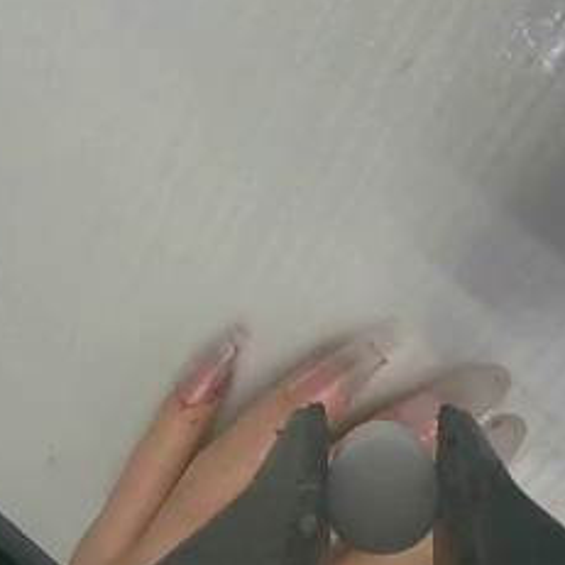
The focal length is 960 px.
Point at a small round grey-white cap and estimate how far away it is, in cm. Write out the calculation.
Location: (380, 487)
Endpoints: (381, 421), (381, 553)
Span in pixels = 553 - 421 = 132 px
True span ≈ 1.8 cm
Depth = focal length · true span / span in pixels = 960 · 1.8 / 132 = 13.1 cm
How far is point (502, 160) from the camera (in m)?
0.155
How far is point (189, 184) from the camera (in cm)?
18.9
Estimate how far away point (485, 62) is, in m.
0.148
